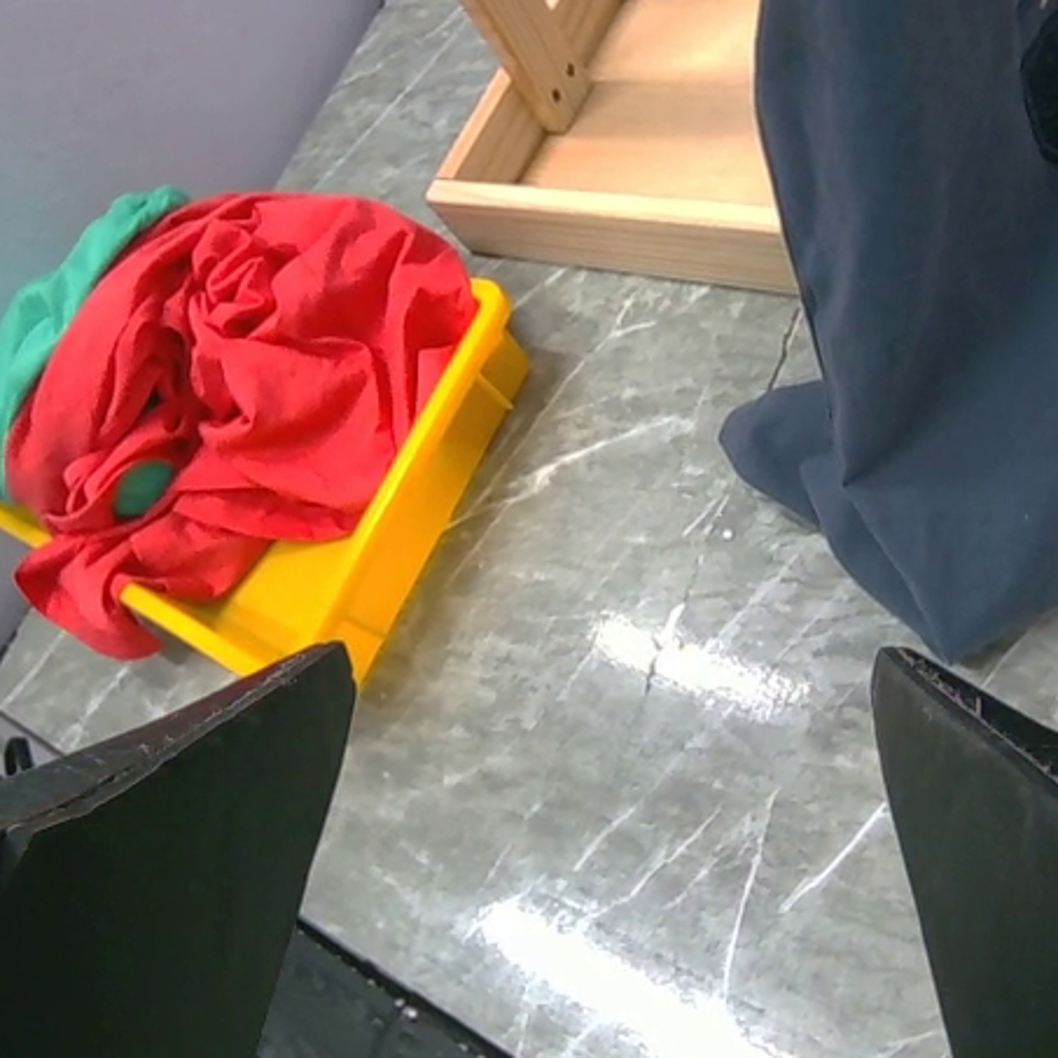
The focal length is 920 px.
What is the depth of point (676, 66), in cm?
59.7
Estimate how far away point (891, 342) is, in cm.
31.1
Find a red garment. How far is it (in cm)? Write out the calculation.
Location: (265, 344)
Opposite edges: (89, 642), (341, 199)
Span in the image = √((341 − 89)² + (642 − 199)²) = 510 px
Real span ≈ 30.4 cm
Depth = focal length × real span / span in the image = 920 × 30.4 / 510 = 54.8 cm
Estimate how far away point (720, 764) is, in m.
0.407
